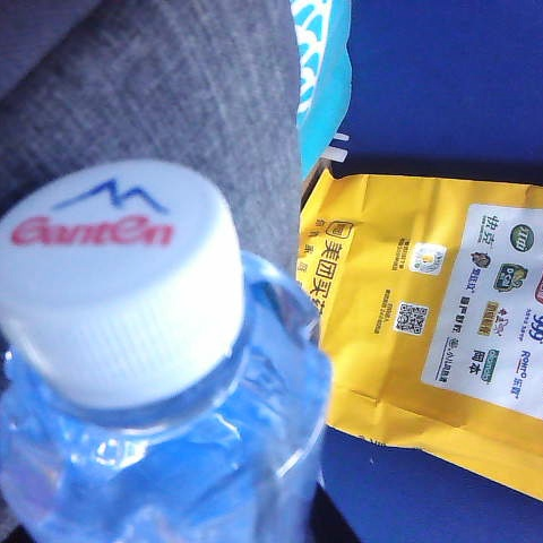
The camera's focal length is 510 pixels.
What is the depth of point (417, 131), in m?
0.318
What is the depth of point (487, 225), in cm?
30.8
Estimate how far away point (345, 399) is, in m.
0.329
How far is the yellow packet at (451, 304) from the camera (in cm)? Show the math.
Actual size ≈ 16.8 cm
Endpoints: (442, 457), (460, 180)
Size in pixels = √((460 - 442)² + (457 - 180)²) = 278 px
Distance from the camera = focal length · actual size / size in pixels = 510 · 16.8 / 278 = 30.8 cm
